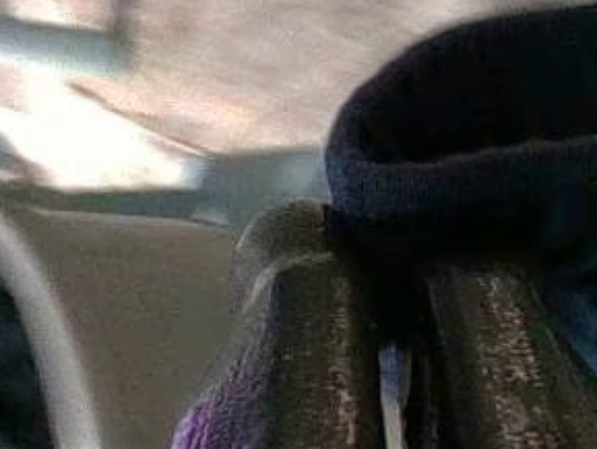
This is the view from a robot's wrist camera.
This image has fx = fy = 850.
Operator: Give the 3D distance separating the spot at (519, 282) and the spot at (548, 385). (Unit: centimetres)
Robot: Approx. 1.1 centimetres.
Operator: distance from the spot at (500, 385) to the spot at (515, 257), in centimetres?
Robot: Approx. 1.4 centimetres.
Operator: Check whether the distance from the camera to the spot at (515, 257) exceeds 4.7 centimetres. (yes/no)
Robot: Yes.
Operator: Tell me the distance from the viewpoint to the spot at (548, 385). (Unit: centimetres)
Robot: Approx. 6.4 centimetres.
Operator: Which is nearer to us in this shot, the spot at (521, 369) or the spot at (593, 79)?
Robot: The spot at (521, 369).
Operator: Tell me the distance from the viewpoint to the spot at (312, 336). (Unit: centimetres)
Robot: Approx. 6.7 centimetres.
